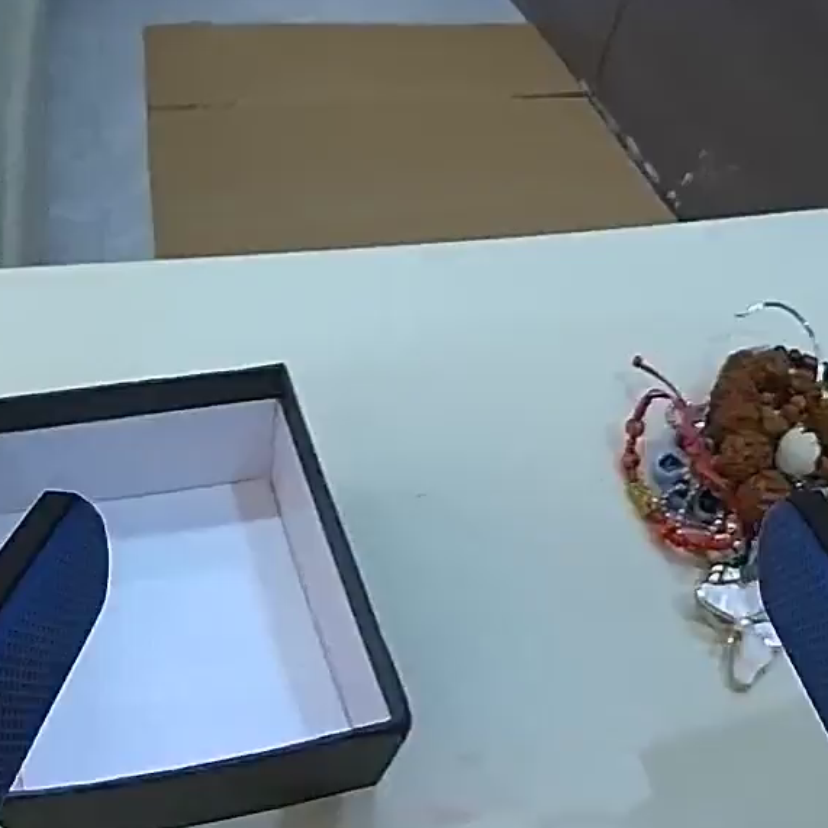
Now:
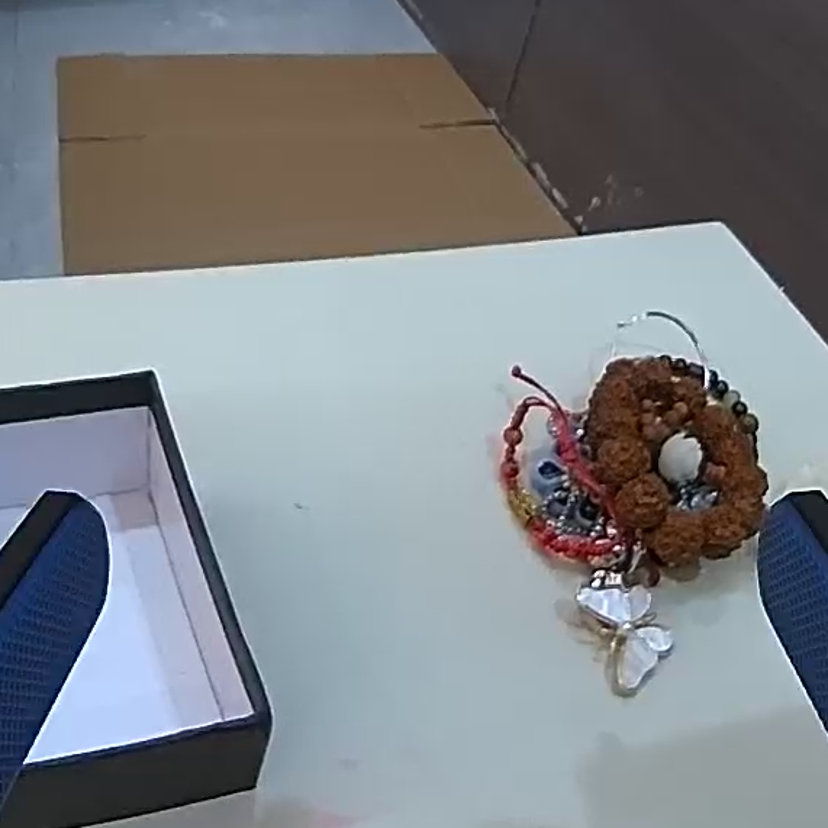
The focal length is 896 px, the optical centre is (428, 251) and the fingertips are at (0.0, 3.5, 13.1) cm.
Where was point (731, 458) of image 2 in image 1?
out of view
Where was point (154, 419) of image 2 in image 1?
[283, 412]
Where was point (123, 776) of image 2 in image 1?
[256, 781]
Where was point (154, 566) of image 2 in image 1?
[276, 559]
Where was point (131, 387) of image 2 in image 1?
[259, 380]
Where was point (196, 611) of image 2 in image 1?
[322, 605]
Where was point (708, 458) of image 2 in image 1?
[824, 453]
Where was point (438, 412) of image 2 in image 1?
[559, 400]
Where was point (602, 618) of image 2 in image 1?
[720, 613]
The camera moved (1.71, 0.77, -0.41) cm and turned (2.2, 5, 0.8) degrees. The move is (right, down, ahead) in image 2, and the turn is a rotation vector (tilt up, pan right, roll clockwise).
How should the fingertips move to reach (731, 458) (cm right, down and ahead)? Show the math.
Same point in image 1: out of view, so can't triangulate
Estimated depth ≈ 32.5 cm
Right of the camera ≈ 11.7 cm
Down from the camera ≈ 8.0 cm
From the fingertips = (right, down, depth) - fingertips = (11.7, 8.0, 32.5) - (0.0, 3.5, 13.1) = (11.7, 4.5, 19.4) cm
Between the fingers? no
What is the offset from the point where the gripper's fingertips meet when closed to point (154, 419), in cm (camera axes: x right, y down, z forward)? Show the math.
Same point in image 1: (283, 412)
Lens distortion: too large to triangulate
Estimated depth ≈ 24.8 cm
Right of the camera ≈ -7.9 cm
Down from the camera ≈ 4.9 cm
From the fingertips = (right, down, depth) - fingertips = (-7.9, 4.9, 24.8) - (0.0, 3.5, 13.1) = (-7.9, 1.4, 11.7) cm
Between the fingers? no
